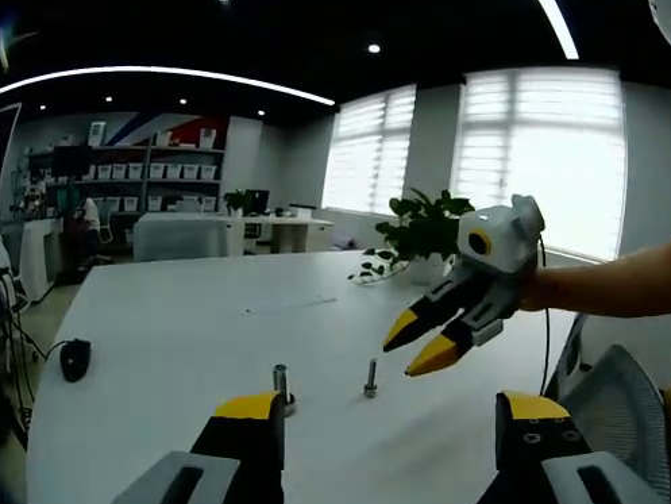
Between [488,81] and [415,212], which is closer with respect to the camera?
[415,212]

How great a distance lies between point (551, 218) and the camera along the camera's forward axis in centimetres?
190.6

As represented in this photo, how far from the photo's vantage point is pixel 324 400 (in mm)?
357

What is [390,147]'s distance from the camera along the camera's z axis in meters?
3.49

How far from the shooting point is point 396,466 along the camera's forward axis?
241 mm

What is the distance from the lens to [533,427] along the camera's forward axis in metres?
0.06

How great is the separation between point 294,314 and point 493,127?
2705mm

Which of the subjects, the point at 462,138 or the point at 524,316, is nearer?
the point at 524,316

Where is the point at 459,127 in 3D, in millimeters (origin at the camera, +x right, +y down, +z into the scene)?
(1259, -1348, 2612)

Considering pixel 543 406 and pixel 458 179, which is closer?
pixel 543 406

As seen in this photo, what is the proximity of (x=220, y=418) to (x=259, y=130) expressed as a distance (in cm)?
555.7

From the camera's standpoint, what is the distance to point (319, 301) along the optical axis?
761mm

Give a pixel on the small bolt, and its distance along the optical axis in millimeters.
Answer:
(370,385), 378 millimeters

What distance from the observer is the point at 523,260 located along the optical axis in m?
0.23

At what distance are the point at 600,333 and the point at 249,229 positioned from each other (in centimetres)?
344.2

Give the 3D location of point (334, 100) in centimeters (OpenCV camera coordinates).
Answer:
(-10.6, -255.6, 435.8)

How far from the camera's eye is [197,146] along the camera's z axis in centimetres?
421.4

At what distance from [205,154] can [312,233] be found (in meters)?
2.73
